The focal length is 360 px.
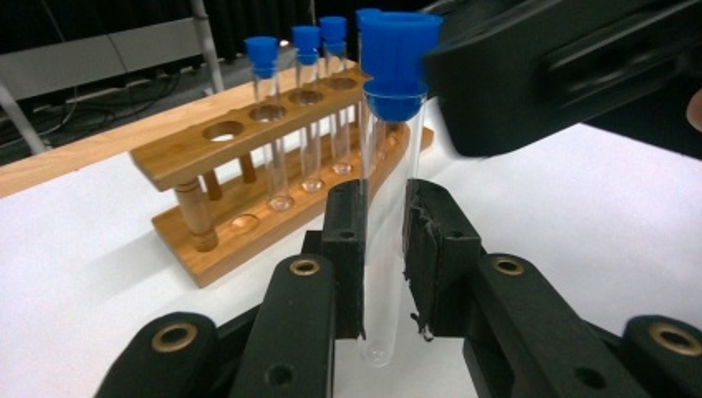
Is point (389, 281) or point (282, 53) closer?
point (389, 281)

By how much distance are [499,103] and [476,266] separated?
0.107ft

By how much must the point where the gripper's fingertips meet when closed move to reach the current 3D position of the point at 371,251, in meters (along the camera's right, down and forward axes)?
(-0.006, 0.005, -0.030)

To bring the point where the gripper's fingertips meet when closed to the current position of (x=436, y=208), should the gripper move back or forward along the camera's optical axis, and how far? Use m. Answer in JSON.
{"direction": "back", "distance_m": 0.028}

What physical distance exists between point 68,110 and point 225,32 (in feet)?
3.021

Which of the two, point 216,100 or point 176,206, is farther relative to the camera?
point 216,100

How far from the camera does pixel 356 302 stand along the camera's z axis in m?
0.081

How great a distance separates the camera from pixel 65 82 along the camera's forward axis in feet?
4.412

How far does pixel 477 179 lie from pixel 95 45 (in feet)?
5.233

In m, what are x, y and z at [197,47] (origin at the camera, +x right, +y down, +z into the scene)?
(-0.686, -0.686, 1.612)

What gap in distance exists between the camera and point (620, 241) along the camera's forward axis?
0.834 feet

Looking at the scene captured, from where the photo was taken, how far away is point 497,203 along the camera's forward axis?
0.930ft

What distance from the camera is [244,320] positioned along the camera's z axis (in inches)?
2.83

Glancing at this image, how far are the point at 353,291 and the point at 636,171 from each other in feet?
1.153

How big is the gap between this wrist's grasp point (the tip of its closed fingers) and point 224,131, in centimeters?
13.4

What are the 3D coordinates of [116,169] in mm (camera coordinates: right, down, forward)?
(-207, -26, 316)

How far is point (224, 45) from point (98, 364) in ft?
7.463

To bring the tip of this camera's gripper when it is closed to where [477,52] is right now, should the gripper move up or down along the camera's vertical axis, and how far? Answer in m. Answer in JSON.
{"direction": "up", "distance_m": 0.031}

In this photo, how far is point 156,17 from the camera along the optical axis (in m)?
1.773

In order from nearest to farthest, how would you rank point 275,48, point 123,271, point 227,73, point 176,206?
point 275,48
point 123,271
point 176,206
point 227,73

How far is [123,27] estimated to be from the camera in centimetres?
167.8

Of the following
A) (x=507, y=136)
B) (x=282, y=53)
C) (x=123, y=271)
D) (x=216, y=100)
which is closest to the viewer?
(x=507, y=136)

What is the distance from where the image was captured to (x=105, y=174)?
31.0 cm

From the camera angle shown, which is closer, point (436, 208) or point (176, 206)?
point (436, 208)

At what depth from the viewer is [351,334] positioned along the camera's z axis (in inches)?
3.28

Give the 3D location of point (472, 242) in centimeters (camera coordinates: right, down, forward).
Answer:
(2.5, 0.9, 7.3)

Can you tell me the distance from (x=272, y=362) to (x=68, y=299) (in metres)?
0.232
